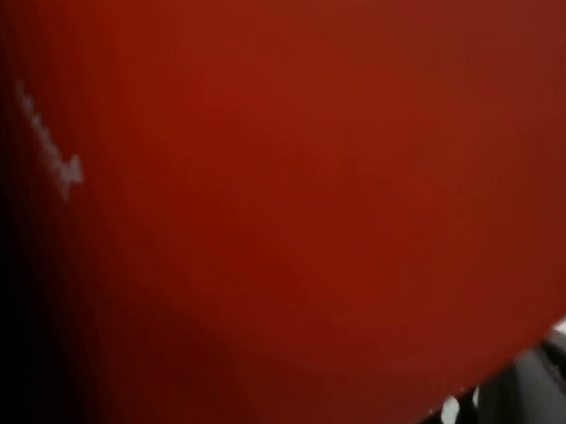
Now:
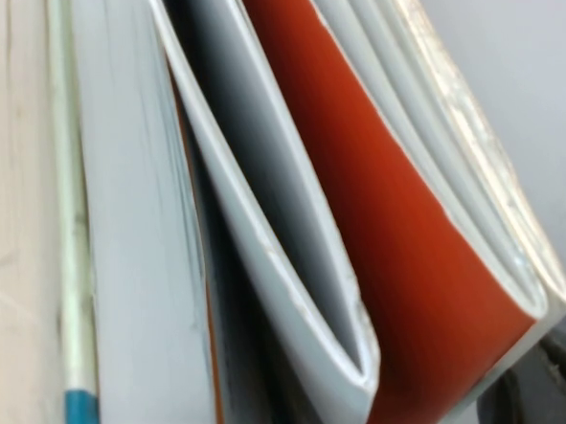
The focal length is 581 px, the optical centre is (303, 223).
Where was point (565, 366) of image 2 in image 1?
on the gripper
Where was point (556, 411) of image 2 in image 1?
on the gripper
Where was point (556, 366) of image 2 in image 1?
on the gripper
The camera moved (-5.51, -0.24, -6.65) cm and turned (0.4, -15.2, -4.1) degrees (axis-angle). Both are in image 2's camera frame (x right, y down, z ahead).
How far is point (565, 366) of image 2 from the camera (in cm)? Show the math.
Match in image 1: it moves with the camera, so can't triangulate
Estimated depth ≈ 9.6 cm
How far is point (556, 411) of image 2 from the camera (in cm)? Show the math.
Match in image 1: it moves with the camera, so can't triangulate
Estimated depth ≈ 8.2 cm
